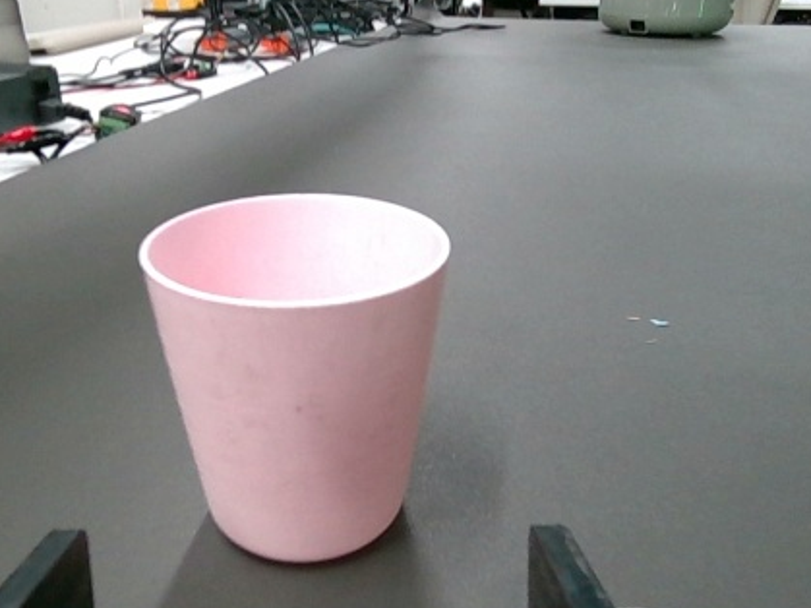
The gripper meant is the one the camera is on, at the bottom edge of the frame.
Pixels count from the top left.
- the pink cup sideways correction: Left 1 cm
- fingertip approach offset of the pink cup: 1 cm
